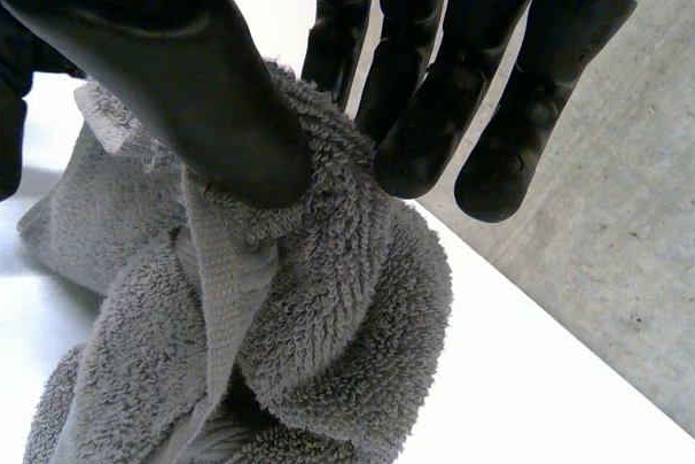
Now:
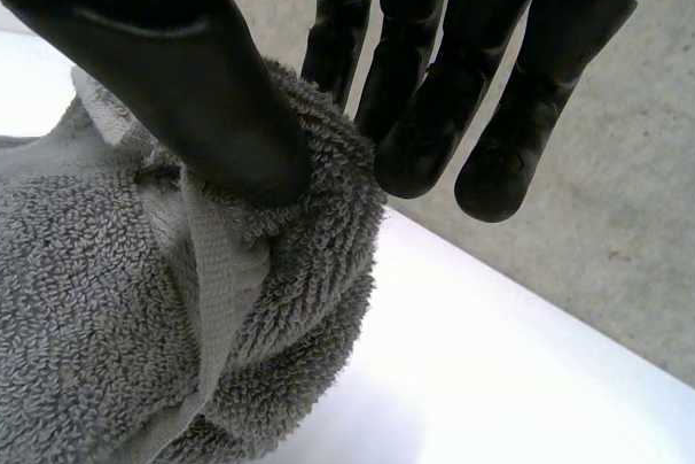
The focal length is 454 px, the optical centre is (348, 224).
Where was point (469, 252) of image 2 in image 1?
[621, 373]
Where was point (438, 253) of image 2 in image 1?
[587, 369]
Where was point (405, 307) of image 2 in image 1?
[555, 433]
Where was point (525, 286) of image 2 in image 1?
[689, 432]
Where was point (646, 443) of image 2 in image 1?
out of view
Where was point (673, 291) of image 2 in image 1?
out of view
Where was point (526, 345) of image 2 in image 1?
out of view
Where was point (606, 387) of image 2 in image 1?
out of view
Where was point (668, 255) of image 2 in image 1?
out of view
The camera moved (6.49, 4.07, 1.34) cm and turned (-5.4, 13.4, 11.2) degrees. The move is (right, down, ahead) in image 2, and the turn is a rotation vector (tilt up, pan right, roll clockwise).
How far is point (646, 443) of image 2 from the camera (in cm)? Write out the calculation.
Same point in image 1: out of view, so can't triangulate
Depth ~ 43.5 cm
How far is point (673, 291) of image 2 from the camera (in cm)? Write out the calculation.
Same point in image 1: out of view, so can't triangulate
Depth ~ 60.0 cm
